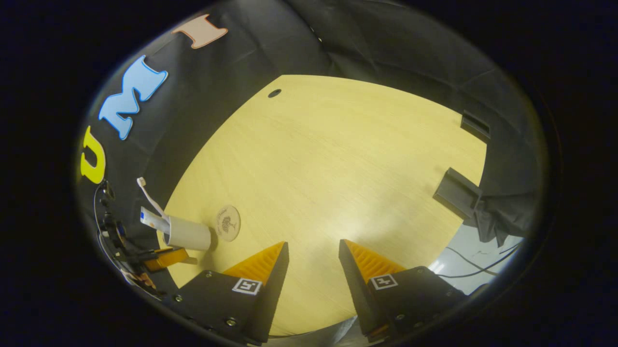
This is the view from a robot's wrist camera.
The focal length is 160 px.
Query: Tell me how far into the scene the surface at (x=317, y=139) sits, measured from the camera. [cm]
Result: 29 centimeters.
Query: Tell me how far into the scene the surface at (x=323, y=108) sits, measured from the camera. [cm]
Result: 32 centimeters.
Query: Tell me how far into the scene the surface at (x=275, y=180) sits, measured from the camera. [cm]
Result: 29 centimeters.
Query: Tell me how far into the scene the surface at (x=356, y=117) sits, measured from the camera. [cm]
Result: 27 centimeters.
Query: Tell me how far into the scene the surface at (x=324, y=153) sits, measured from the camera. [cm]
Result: 27 centimeters.
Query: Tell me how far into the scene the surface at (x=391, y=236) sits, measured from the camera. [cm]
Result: 17 centimeters.
